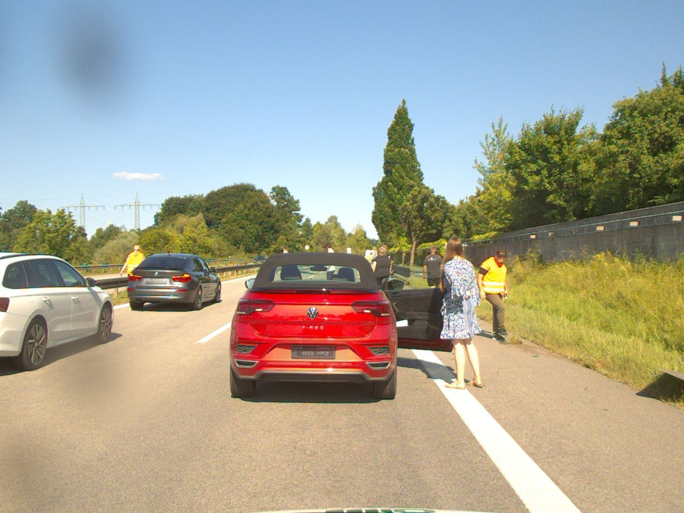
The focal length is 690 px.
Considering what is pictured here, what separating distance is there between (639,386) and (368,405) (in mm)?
3705

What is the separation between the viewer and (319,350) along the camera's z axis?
6.93m

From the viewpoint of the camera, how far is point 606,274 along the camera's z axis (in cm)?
1935

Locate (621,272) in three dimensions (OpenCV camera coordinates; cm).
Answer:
(747, 42, 1843)

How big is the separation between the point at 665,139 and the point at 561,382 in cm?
1651

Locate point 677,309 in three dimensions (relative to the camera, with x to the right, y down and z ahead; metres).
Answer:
(6.47, 0.97, 13.30)

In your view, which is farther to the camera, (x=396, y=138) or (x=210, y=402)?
(x=396, y=138)

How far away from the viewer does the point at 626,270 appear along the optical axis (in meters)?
18.4

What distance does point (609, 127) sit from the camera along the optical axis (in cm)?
2291

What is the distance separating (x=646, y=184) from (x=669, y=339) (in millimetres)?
10267

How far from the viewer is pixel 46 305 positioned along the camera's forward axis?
924 cm

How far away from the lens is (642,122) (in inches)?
832

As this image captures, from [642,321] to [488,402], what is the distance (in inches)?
324

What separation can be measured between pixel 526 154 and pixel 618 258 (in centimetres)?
1155

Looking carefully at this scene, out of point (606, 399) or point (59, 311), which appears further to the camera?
point (59, 311)

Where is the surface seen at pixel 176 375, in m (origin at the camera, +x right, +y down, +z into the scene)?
(-2.09, 1.43, 8.72)

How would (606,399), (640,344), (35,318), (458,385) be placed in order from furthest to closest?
(640,344), (35,318), (458,385), (606,399)

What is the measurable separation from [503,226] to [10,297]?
33.7 metres

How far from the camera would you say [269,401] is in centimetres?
687

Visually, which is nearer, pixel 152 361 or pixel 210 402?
pixel 210 402

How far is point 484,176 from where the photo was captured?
1652 inches

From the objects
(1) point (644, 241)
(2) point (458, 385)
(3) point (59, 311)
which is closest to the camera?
(2) point (458, 385)

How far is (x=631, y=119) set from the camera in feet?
70.7
